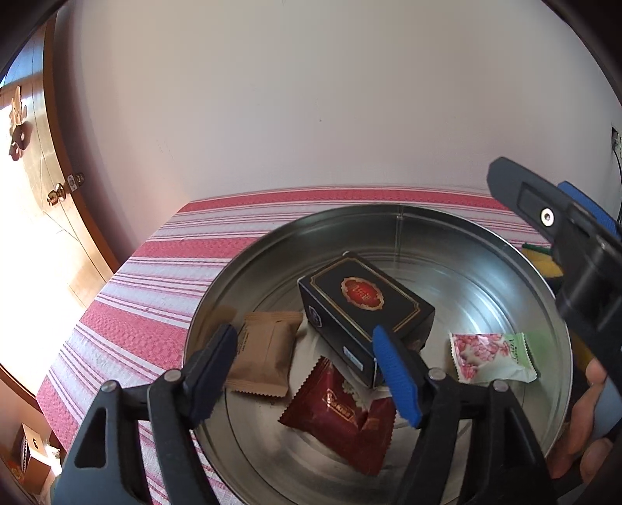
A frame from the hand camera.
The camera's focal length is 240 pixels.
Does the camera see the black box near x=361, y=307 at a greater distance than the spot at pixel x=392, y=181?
No.
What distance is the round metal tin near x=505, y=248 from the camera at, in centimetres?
Approx. 14.8cm.
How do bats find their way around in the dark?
Many bats make high-pitched sounds and listen for the echoes.
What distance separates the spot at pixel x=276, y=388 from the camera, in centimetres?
Approx. 14.8cm.
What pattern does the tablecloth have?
Pink and white stripes
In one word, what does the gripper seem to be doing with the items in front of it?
Grasping
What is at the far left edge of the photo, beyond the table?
A wooden door
